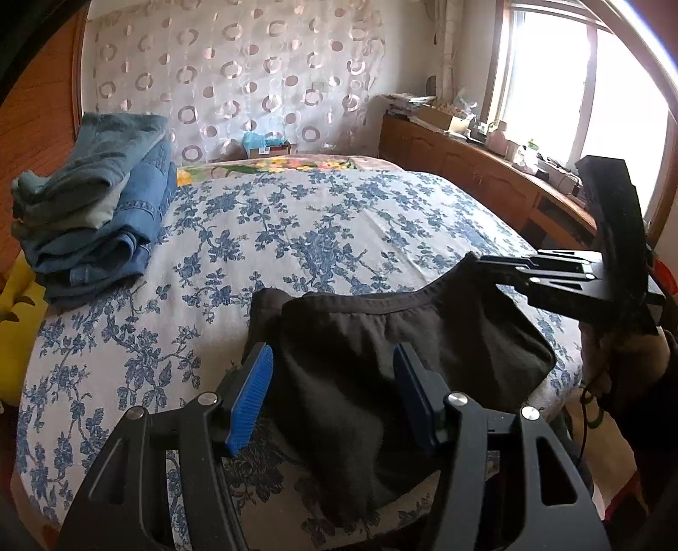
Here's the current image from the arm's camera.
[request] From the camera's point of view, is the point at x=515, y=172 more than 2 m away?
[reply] no
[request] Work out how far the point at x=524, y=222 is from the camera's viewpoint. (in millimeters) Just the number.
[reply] 1073
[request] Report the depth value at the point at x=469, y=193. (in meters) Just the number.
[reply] 1.377
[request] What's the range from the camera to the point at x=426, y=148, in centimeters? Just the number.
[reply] 158.8
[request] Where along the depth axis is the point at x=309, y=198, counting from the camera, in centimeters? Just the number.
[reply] 34.5
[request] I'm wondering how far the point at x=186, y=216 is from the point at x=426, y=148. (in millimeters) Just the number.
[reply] 1789
